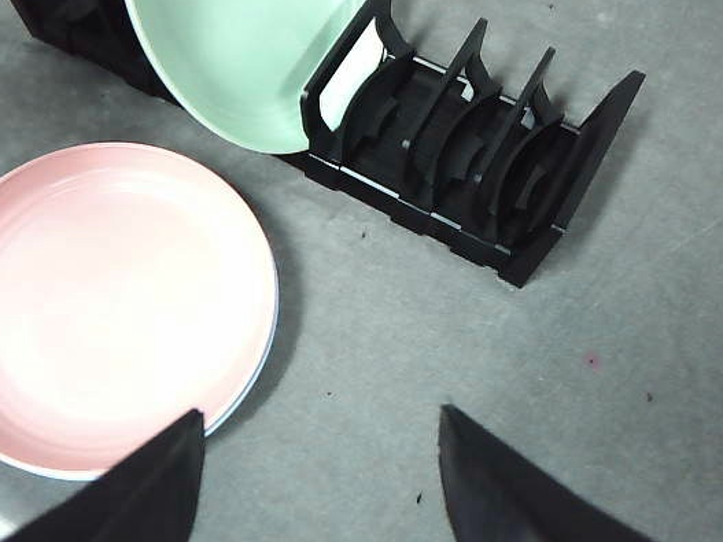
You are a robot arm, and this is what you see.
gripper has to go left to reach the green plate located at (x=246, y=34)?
yep
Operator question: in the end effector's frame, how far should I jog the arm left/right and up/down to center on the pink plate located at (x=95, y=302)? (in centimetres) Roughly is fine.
left by 14, down by 8
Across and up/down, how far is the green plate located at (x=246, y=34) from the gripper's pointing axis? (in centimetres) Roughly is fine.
left by 4, up by 7
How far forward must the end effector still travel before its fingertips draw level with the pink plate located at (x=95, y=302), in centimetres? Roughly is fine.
25
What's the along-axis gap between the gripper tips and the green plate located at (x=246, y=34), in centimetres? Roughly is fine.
31
